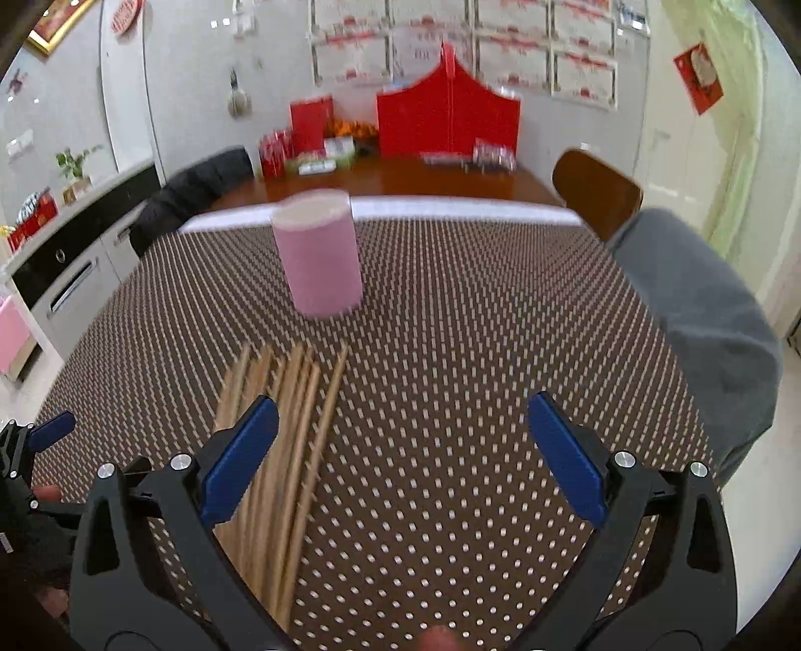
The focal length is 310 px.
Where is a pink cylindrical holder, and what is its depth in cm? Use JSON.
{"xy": [313, 225], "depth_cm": 25.2}
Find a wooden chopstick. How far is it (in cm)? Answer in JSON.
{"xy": [321, 437], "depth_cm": 21.6}
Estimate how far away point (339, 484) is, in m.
0.189
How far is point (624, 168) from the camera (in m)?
0.911
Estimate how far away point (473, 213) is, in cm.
49.7
